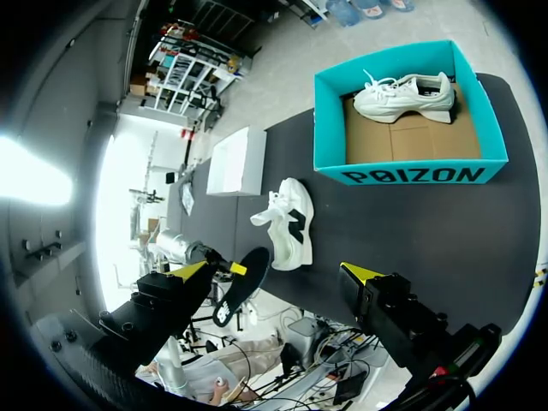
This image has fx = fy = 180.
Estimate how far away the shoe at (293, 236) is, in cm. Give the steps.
Physical size ≈ 25.1 cm
Opposite edges: (272, 192), (307, 265)
Size in pixels = √((307 - 272)² + (265 - 192)²) = 81 px
Depth = focal length · physical size / size in pixels = 180 · 25.1 / 81 = 55.8 cm
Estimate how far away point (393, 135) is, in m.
0.373
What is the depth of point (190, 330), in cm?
154.9
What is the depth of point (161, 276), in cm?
7.1
